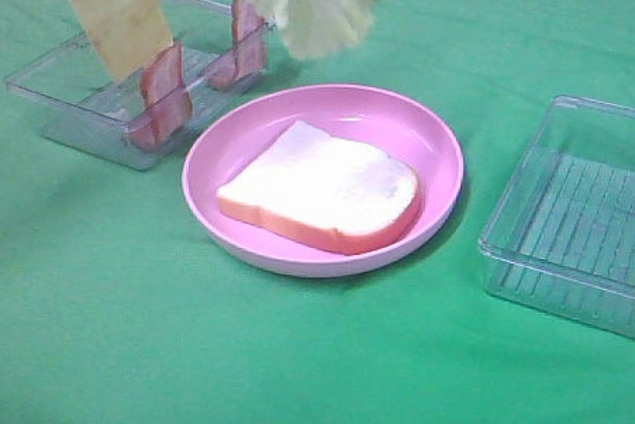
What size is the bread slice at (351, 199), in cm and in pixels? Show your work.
Real size: about 13.1 cm
Edges: (249, 164), (413, 220)
Apparent size = sqrt((413 - 249)^2 + (220 - 164)^2) = 173 px
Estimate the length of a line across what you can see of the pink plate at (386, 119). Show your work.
Real size: about 20.1 cm
Edges: (183, 181), (461, 181)
Apparent size = 461 - 183 = 278 px
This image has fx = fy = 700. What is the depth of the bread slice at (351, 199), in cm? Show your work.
Distance from the camera = focal length * real size / apparent size = 700 * 13.1 / 173 = 53.0 cm
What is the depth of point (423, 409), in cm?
41.6
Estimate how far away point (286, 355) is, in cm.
44.2
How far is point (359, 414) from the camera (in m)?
0.414
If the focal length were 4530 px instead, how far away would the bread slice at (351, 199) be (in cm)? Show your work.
Distance from the camera = focal length * real size / apparent size = 4530 * 13.1 / 173 = 343.0 cm
